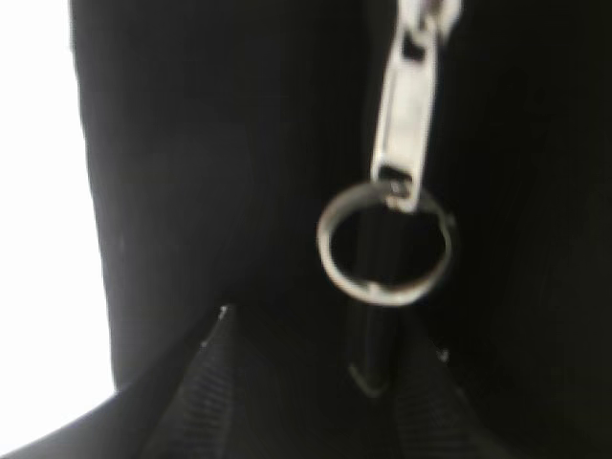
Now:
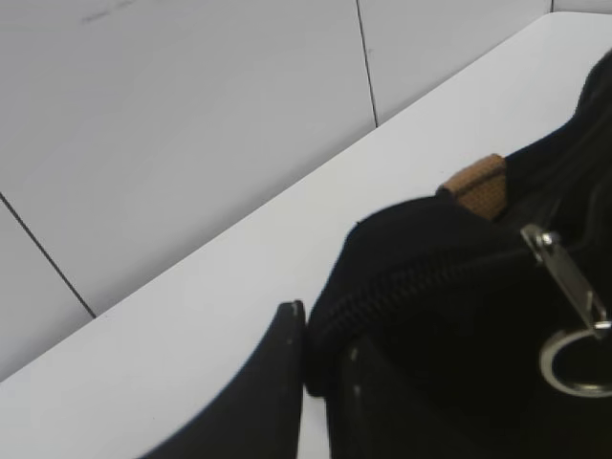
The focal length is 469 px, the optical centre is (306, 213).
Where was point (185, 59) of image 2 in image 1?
out of view
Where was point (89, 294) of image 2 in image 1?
out of view
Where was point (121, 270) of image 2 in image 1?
out of view
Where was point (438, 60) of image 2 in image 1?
out of view
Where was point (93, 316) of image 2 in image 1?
out of view
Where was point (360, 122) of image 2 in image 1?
out of view
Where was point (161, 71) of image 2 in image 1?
out of view
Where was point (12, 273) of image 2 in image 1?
out of view
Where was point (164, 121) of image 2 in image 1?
out of view
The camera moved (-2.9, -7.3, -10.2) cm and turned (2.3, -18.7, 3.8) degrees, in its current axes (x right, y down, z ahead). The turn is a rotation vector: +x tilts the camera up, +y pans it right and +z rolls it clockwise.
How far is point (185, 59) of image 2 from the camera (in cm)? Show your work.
Same point in image 1: out of view, so can't triangulate
Estimated depth: about 37.4 cm
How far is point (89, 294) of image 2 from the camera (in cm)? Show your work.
Same point in image 1: out of view, so can't triangulate
Estimated depth: about 37.5 cm
